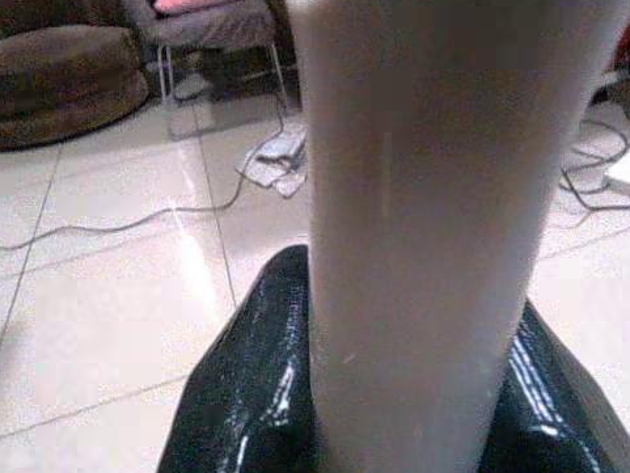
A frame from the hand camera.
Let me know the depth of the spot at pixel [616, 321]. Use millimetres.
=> It's about 917 millimetres away.
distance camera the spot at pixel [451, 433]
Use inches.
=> It's about 2.2 inches away.
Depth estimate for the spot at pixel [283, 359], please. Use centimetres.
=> Close to 6.1 centimetres.
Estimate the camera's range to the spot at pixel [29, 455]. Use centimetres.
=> It's roughly 91.7 centimetres from the lens.
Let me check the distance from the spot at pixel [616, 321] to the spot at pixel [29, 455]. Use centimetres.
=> Around 101.9 centimetres.
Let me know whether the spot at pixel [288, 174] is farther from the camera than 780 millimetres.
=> yes
